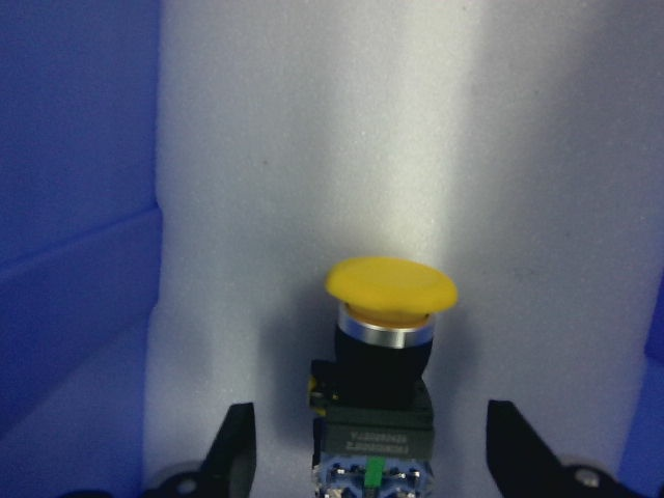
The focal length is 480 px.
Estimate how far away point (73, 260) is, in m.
0.108
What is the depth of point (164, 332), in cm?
16.6
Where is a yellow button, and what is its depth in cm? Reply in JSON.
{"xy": [386, 291], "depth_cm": 13.9}
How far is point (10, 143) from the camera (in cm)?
8.6
